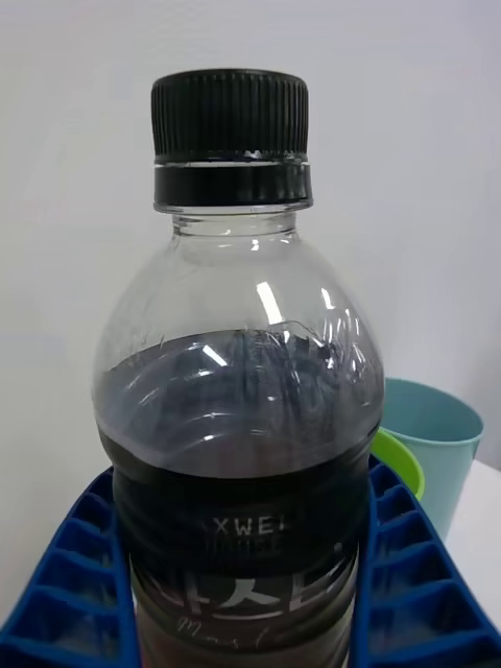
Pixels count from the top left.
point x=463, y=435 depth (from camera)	0.48 m
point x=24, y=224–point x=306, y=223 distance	0.25 m
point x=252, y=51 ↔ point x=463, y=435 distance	0.45 m
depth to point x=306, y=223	0.40 m
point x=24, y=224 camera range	0.24 m
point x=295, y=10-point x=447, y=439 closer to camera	point x=295, y=10
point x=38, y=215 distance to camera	0.25 m
